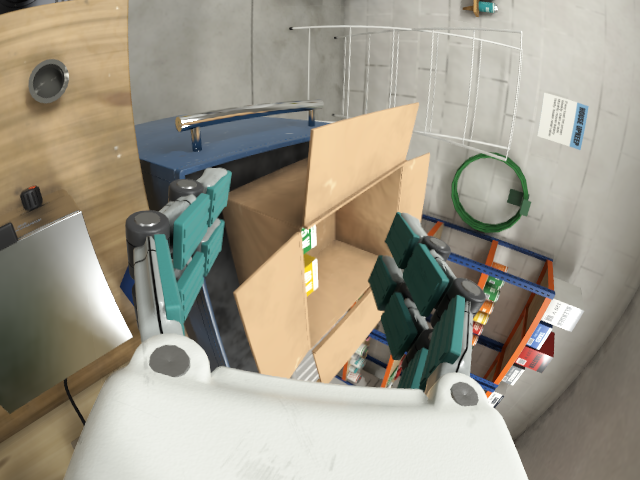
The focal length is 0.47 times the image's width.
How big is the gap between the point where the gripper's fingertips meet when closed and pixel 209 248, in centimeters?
4.7

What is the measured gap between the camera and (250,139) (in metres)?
0.51

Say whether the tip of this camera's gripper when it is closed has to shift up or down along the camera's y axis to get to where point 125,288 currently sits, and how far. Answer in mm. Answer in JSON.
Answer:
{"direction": "down", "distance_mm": 74}

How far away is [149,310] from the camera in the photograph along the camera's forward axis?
0.196 feet

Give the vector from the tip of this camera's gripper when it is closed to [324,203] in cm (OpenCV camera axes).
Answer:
(1.3, -4.5, 20.5)

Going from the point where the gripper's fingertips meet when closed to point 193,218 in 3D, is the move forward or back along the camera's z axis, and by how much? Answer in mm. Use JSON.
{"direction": "back", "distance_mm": 51}

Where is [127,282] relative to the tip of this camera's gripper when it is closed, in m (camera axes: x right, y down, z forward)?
(-0.290, 0.064, 0.244)

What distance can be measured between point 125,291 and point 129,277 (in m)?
0.02

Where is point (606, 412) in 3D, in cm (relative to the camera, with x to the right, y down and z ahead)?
(177.9, 107.1, 100.6)

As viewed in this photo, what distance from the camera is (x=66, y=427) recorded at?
0.960 ft

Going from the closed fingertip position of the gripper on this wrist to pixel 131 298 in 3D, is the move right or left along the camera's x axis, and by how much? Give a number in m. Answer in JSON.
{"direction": "left", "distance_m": 0.271}

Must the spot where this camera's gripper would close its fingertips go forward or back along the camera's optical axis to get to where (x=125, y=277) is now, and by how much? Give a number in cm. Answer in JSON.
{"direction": "forward", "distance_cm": 25.1}

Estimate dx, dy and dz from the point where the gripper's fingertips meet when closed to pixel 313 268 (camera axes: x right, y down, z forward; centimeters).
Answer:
(-0.3, 4.5, 34.1)

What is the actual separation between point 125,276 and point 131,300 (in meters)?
0.05

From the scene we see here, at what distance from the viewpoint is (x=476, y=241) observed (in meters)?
1.94

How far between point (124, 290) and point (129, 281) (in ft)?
0.06

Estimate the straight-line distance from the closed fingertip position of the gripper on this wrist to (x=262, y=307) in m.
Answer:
0.18

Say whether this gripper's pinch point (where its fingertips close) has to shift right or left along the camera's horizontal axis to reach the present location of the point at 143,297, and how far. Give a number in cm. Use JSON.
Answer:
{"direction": "left", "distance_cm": 3.6}

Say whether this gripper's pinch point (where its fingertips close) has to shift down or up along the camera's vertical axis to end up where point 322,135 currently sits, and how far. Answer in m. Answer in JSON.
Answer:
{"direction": "up", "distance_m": 0.105}

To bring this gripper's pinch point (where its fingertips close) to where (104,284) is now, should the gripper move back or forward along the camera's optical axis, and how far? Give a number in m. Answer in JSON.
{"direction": "forward", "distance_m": 0.104}
